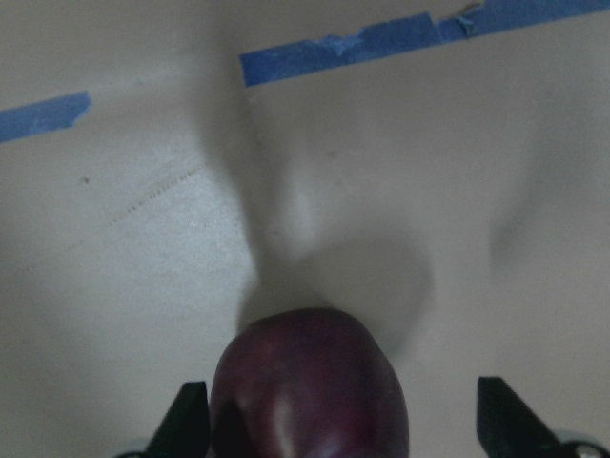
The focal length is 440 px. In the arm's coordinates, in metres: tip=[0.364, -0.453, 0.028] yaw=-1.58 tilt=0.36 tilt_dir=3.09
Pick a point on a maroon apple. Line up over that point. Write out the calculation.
Maroon apple: at (306, 386)
Going straight down, the gripper lands at: (335, 328)
Gap right in the picture ≈ -0.012 m
Gap up in the picture ≈ 0.016 m, ignoring height (the point only appears below the landing spot because of the viewpoint)
Picture right, in the arm's axes = (cos(yaw), sin(yaw)) = (cos(-1.58), sin(-1.58)) = (-0.009, -1.000)
Picture up, in the arm's axes = (-sin(yaw), cos(yaw)) = (1.000, -0.009)
Move = gap right * picture right + gap up * picture up = -0.012 * (-0.009, -1.000) + 0.016 * (1.000, -0.009) = (0.016, 0.012) m
New position = tip + move = (0.364, -0.453) + (0.016, 0.012) = (0.380, -0.441) m
Distance to move = sqrt(0.016^2 + 0.012^2) = 0.02000 m
Lined up to begin with (within 0.02 m)? 0.02000 >= 0.02, so no
